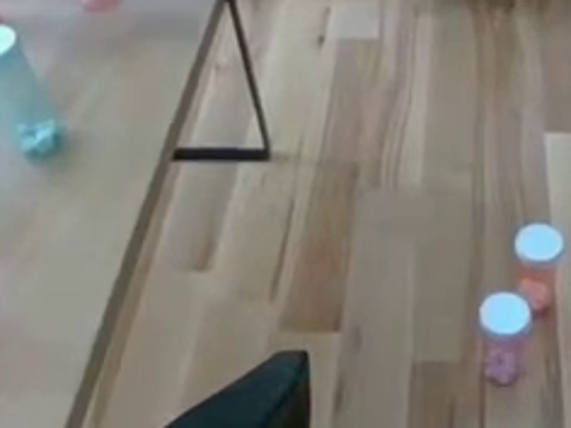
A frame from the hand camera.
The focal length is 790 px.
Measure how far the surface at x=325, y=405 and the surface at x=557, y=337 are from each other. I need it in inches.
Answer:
Around 5.7 in.
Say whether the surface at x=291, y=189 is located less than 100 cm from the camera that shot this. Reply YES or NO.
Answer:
YES.
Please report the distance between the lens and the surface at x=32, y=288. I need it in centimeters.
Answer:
Around 34.8 cm.
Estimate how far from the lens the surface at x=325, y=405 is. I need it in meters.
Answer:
Around 0.449 m.
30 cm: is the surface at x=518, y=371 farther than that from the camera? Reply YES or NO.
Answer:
YES.
